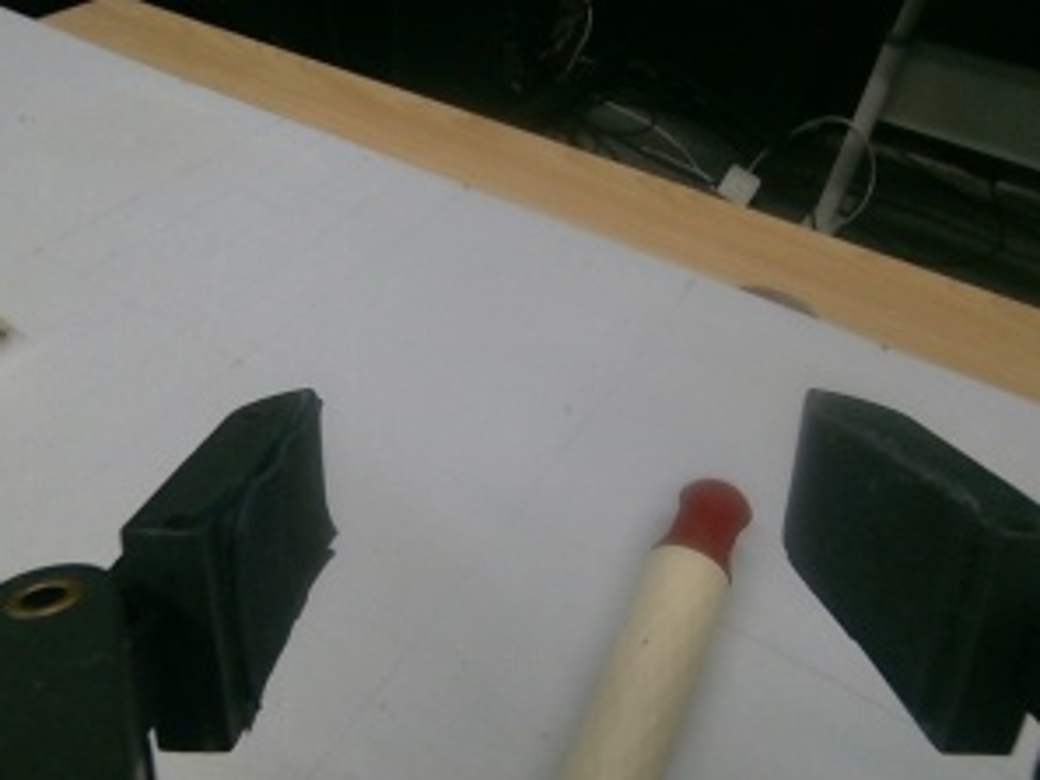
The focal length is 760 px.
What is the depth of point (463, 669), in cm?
20.4
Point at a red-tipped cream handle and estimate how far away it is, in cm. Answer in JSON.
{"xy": [618, 753], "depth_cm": 17.3}
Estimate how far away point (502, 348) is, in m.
0.291
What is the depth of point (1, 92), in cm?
41.5
